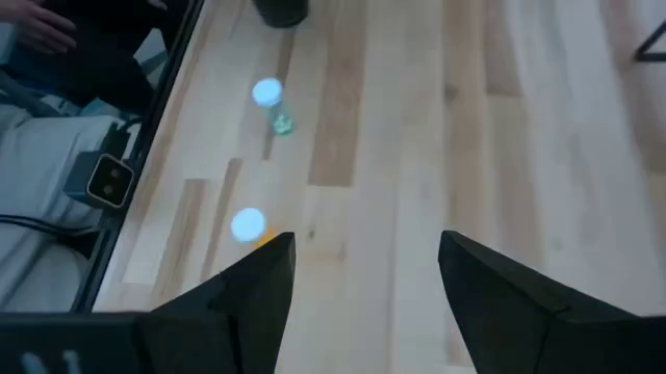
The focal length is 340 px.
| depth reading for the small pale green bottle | 31.1 cm |
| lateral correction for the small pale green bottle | left |
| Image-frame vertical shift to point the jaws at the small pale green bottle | up |
